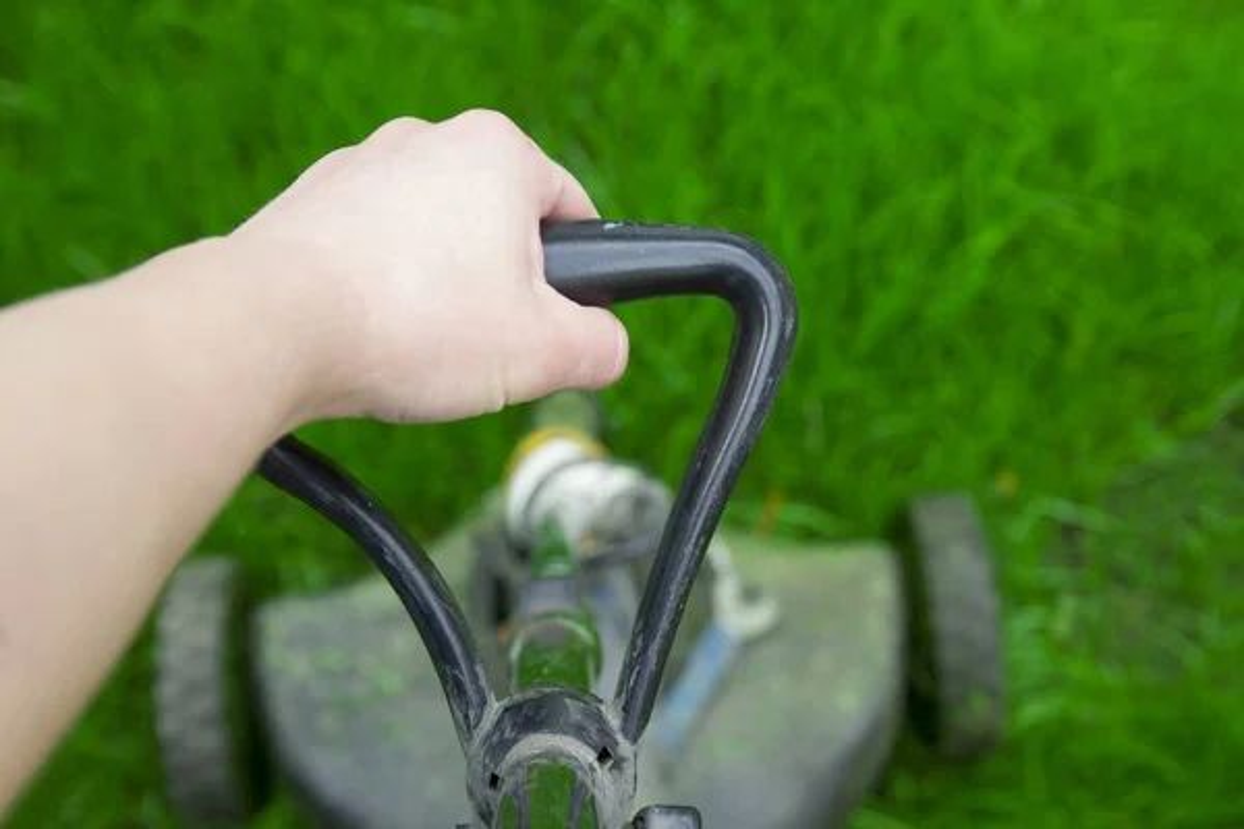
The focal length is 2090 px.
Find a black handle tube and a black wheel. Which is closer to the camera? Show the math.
Black handle tube: at (730, 417), depth ~ 70.5 cm
Black wheel: at (954, 629), depth ~ 115.9 cm
Comparison: 70.5 < 115.9
Closer: black handle tube
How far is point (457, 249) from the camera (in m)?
0.724
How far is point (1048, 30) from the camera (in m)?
1.547
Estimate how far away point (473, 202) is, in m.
0.739
